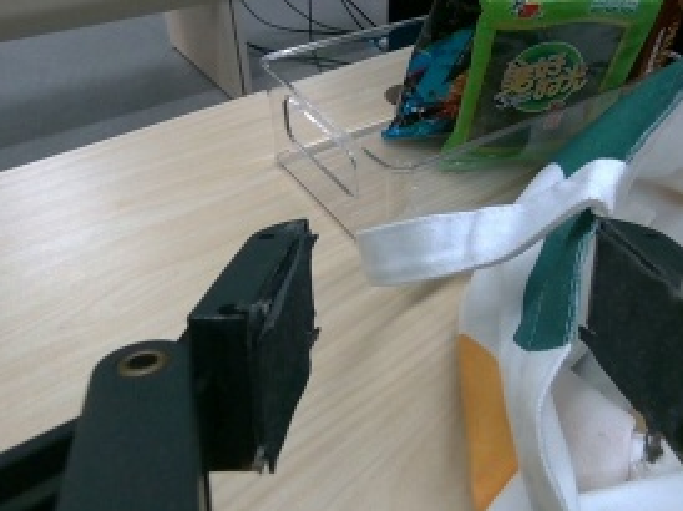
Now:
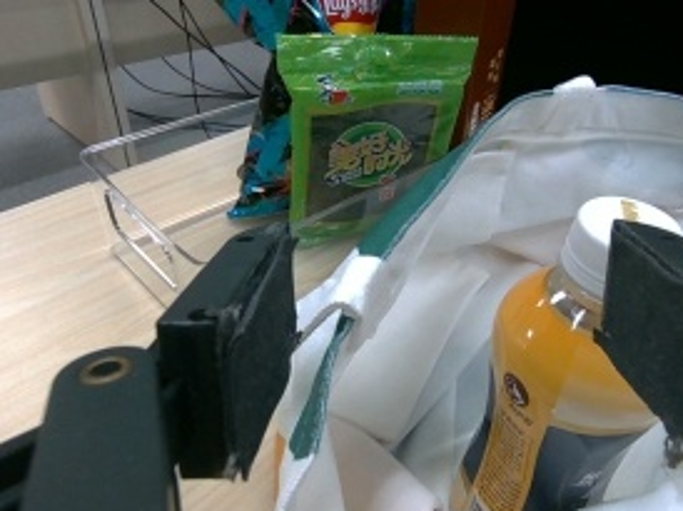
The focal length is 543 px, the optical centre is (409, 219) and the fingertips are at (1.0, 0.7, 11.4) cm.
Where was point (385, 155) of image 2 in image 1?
[558, 80]
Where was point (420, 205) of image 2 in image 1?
[658, 114]
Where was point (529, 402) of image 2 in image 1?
out of view
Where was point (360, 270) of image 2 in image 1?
[604, 170]
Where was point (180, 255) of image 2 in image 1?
[368, 158]
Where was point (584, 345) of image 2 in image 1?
out of view
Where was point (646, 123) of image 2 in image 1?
out of view
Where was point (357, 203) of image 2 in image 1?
[522, 129]
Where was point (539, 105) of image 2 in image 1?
out of view
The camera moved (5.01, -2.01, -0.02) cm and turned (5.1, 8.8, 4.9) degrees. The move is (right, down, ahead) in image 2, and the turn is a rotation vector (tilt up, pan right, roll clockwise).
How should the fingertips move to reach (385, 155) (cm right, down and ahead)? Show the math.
Same point in image 1: (558, 80)
Lens distortion: small
With the camera's turn undone = (558, 80) rotated by (-5.1, -8.8, -4.9) degrees = (460, 125)
Shift in x = 460 - 385 = 75 px
Pixels from centre = 460 - 409 = 51 px
Depth = (focal length × move right - pixels from centre × move ahead) / shift = (543 × 5.01 - 51 × (-0.02)) / 75 = (2720.43 - (-1.02)) / 75 = 2721.45 / 75 = 36.3 cm
Right of the camera = (x - centre x) × depth / focal length = (385 - 409) × 36.3 / 543 = -1.6 cm
Down from the camera = (y - centre y) × depth / focal length = (155 - 219) × 36.3 / 543 = -4.3 cm
Offset = (right, down, depth) - fingertips = (-1.6, -4.3, 36.3) - (1.0, 0.7, 11.4) = (-2.6, -5.0, 24.9) cm
Would closing now pinch that exact spot? no
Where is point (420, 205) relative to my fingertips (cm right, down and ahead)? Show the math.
Same point in image 1: (658, 114)
Lens distortion: small
With the camera's turn undone = (658, 114) rotated by (-5.1, -8.8, -4.9) degrees = (553, 152)
Shift in x = 553 - 420 = 133 px
Pixels from centre = 553 - 409 = 144 px
Depth = (focal length × move right - pixels from centre × move ahead) / shift = (543 × 5.01 - 144 × (-0.02)) / 133 = (2720.43 - (-2.88)) / 133 = 2723.31 / 133 = 20.5 cm
Right of the camera = (x - centre x) × depth / focal length = (420 - 409) × 20.5 / 543 = 0.4 cm
Down from the camera = (y - centre y) × depth / focal length = (205 - 219) × 20.5 / 543 = -0.5 cm
Offset = (right, down, depth) - fingertips = (0.4, -0.5, 20.5) - (1.0, 0.7, 11.4) = (-0.6, -1.2, 9.1) cm
Would closing now pinch that exact spot? no
